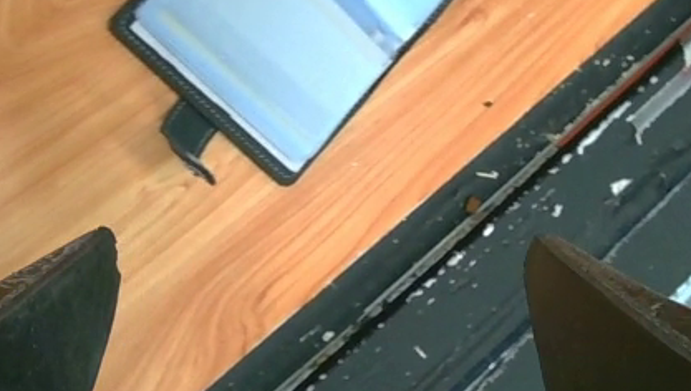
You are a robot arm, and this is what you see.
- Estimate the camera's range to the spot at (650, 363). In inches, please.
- From the lens, the spot at (650, 363) is about 3.8 in away.
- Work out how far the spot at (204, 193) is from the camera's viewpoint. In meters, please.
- The camera is separated from the spot at (204, 193) by 0.310 m.
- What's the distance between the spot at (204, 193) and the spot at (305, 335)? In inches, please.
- Measured in 3D, the distance from the spot at (204, 193) to the spot at (305, 335) is 3.4 in.
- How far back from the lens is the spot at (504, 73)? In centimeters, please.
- Measured from the camera, the spot at (504, 73) is 35.8 cm away.
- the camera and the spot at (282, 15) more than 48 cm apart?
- No
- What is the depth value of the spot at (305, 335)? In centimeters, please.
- From the viewpoint of this photo, the spot at (305, 335) is 34.5 cm away.
